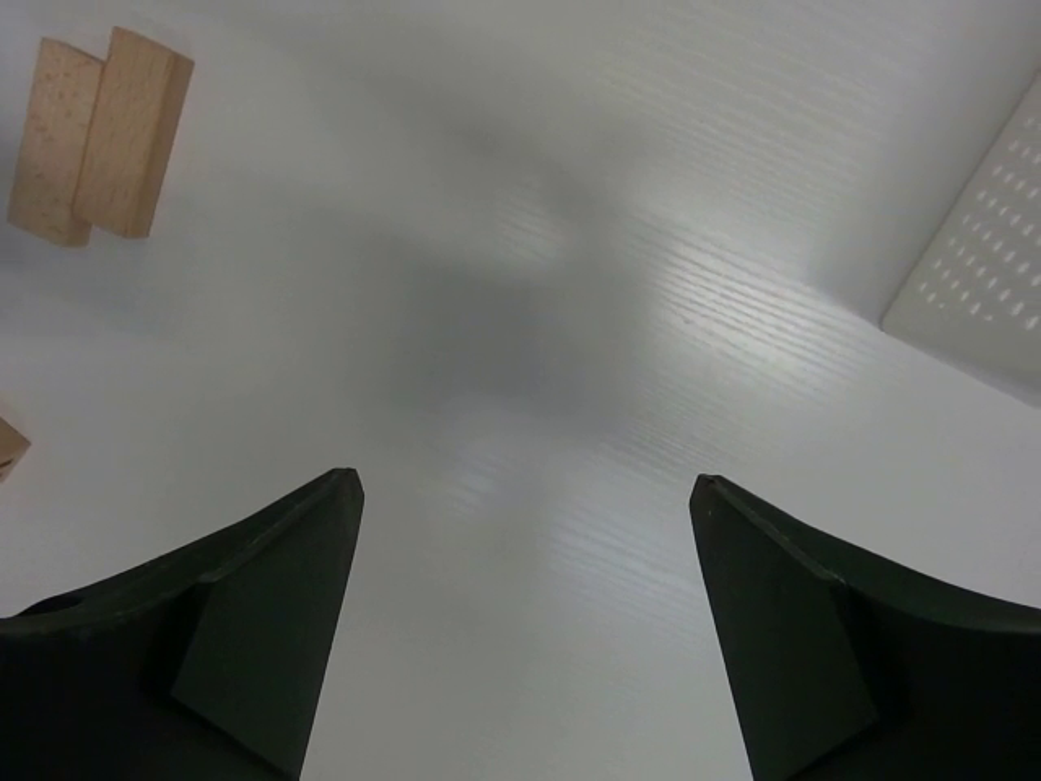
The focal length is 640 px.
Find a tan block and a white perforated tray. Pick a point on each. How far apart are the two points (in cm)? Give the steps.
Tan block: pixel (67, 77), depth ≈ 24.3 cm
White perforated tray: pixel (966, 305), depth ≈ 20.7 cm
Difference in the image plane ≈ 33.3 cm
Depth difference = 24.3 - 20.7 = 3.6 cm
Total distance = √(difference in the image plane² + depth difference²) = √(33.3² + 3.6²) = 33.5 cm
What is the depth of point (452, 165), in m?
0.252
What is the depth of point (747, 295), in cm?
25.6
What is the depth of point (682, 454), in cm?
27.6
